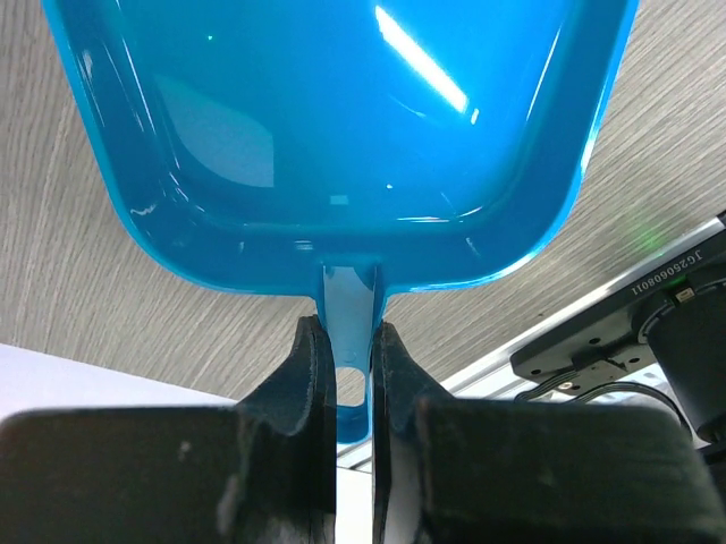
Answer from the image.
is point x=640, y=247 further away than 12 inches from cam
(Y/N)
N
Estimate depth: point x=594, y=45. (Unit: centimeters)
Somewhere near 10.2 centimeters.
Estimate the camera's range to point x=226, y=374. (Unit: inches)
Estimated at 10.8 inches.
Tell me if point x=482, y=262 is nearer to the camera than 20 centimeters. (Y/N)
Y
